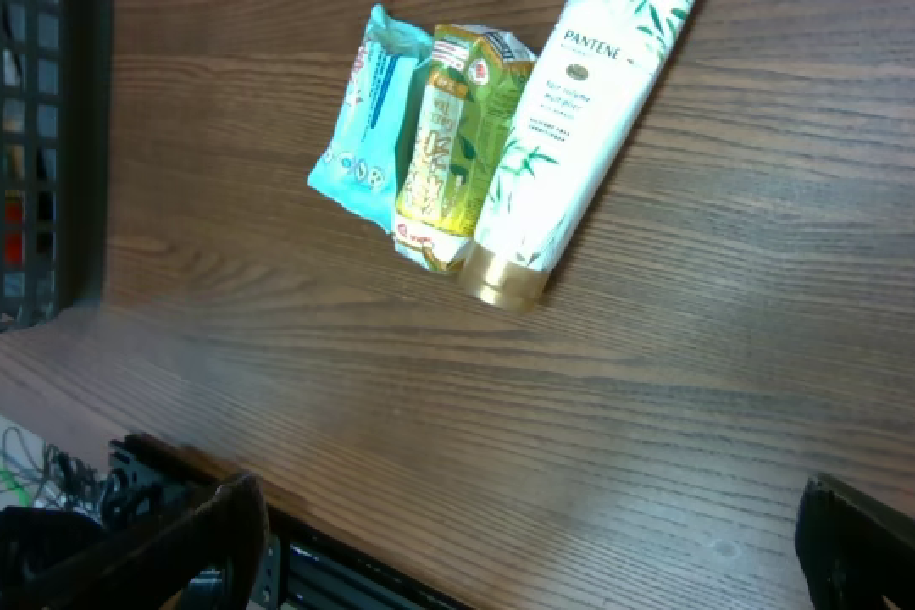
What's the offset between my fingertips and the green tea packet near (x=483, y=61), per axis of my own frame? Answer in a sentence. Using the gripper's own axes, the move from the fingertips to the green tea packet near (x=483, y=61) is 2.6 centimetres to the left, 6.6 centimetres up and 25.3 centimetres forward.
Is the tube near (x=614, y=36) still farther away than 12 centimetres along the line the tool tip is pointing? Return a boolean. True
Say whether the arm needs to shift left or right to align with the tube near (x=614, y=36). Answer in a sentence. For alignment with the tube near (x=614, y=36), the direction of travel is right.
how much up/down does the arm need to go, in the tool frame, to face the tube near (x=614, y=36) straight on
Answer in a sentence. In the gripper frame, the vertical correction needed to align with the tube near (x=614, y=36) is 7.9 centimetres up.
